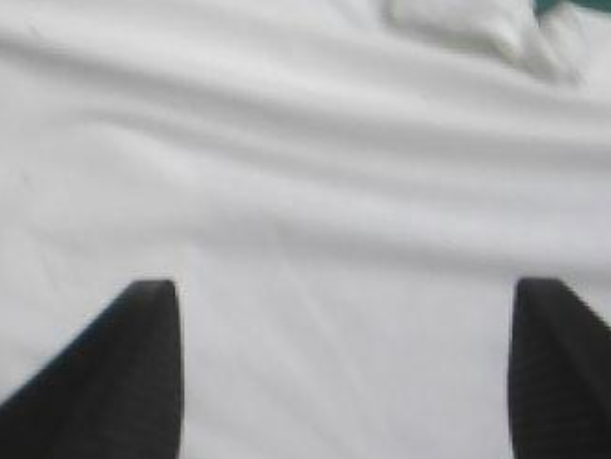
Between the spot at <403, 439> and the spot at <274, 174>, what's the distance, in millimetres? Around 114mm.
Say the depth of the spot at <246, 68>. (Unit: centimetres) I'd estimate 38.7cm.
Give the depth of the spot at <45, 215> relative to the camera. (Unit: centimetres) Its depth is about 36.4cm.
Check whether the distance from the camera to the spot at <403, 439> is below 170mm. no
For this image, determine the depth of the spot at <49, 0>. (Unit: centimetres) Roughly 38.4cm.
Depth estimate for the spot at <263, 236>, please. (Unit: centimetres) 37.3cm or so.
